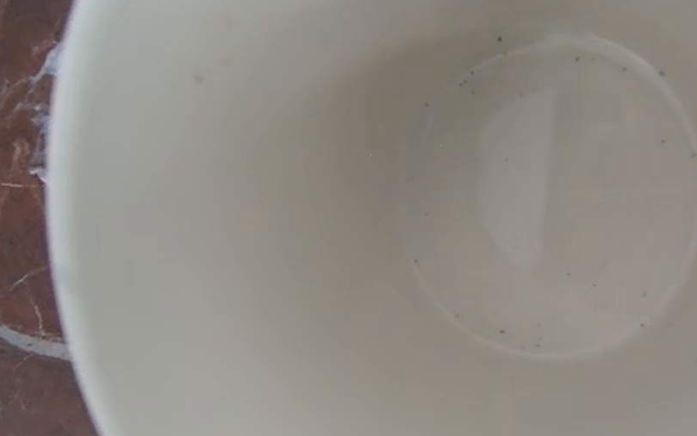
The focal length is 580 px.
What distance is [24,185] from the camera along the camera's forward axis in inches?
7.95

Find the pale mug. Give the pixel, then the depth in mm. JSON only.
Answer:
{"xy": [528, 184], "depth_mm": 116}

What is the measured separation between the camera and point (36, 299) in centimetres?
20.3

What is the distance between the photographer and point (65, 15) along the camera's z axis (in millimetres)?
189

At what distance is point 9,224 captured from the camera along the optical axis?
20.6cm

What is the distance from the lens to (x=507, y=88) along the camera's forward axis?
0.380 ft

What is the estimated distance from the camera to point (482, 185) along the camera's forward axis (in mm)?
120

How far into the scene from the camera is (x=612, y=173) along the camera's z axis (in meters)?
0.108

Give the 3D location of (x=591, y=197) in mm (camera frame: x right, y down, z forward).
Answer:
(49, -4, 110)

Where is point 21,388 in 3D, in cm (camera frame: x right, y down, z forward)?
(-10.3, 5.3, 21.0)

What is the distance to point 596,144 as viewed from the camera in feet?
0.358
